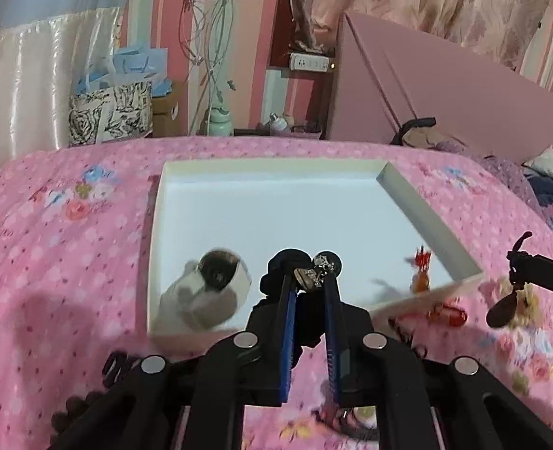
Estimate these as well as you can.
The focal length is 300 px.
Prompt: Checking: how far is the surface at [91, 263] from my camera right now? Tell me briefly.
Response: The estimated depth of the surface at [91, 263] from the camera is 26.3 centimeters.

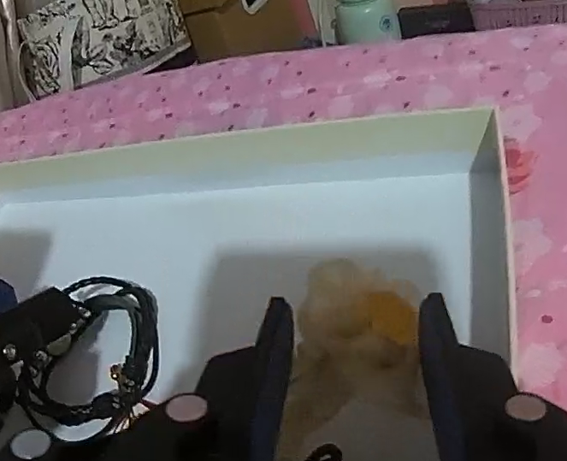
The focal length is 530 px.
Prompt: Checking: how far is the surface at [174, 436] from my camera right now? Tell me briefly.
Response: The estimated depth of the surface at [174, 436] from the camera is 7.6 centimeters.

